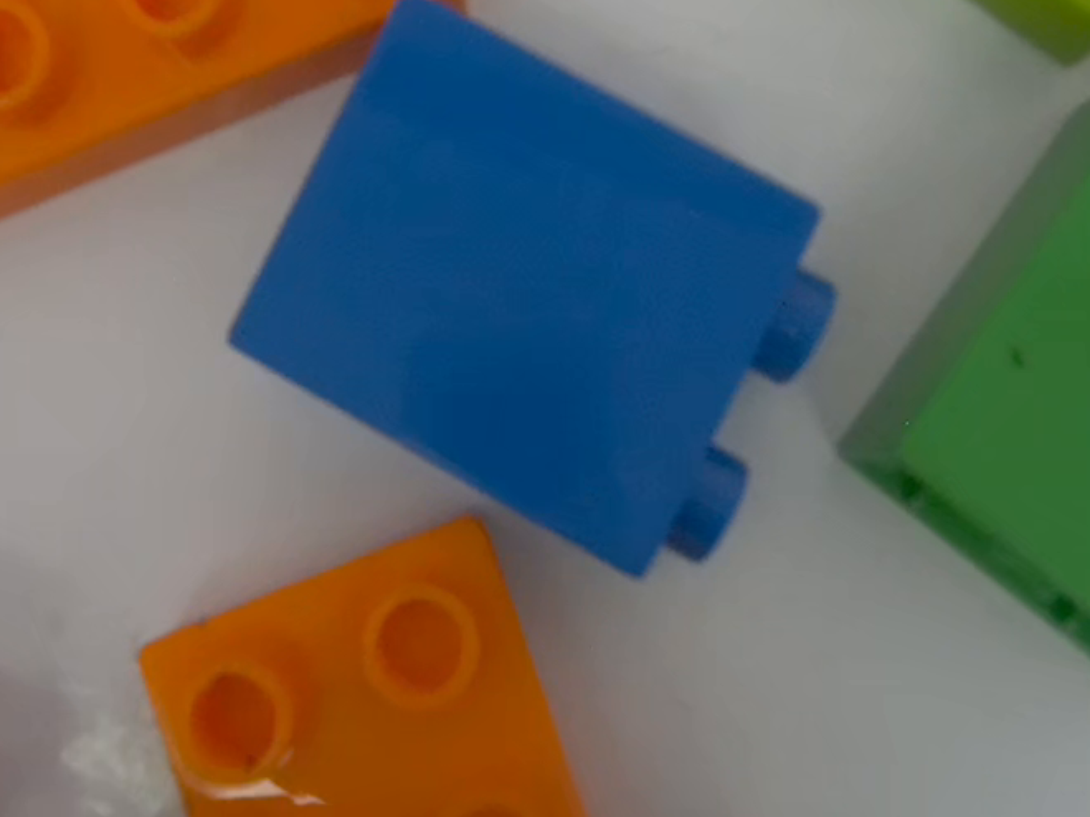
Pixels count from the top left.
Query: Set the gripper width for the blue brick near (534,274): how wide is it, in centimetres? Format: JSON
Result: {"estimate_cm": 3.7}
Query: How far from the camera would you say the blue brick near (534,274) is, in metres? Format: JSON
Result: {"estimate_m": 0.087}
